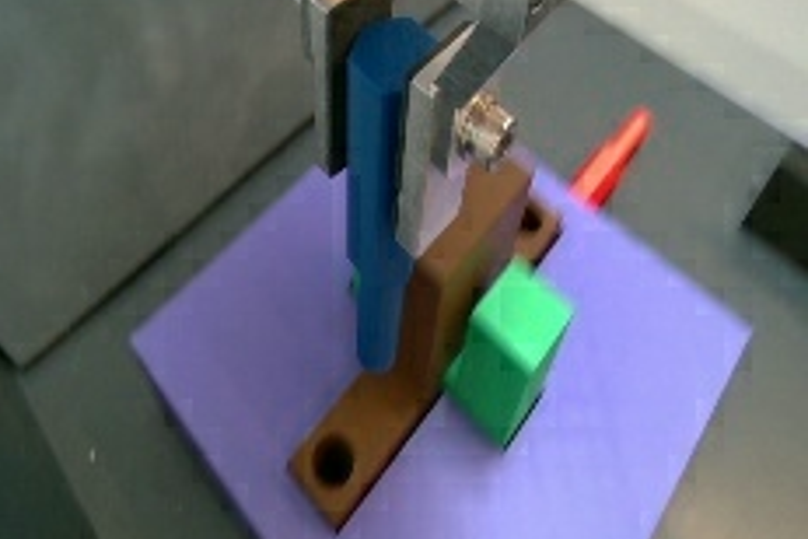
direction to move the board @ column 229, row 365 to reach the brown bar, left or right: right
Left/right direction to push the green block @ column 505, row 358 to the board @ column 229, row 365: left.
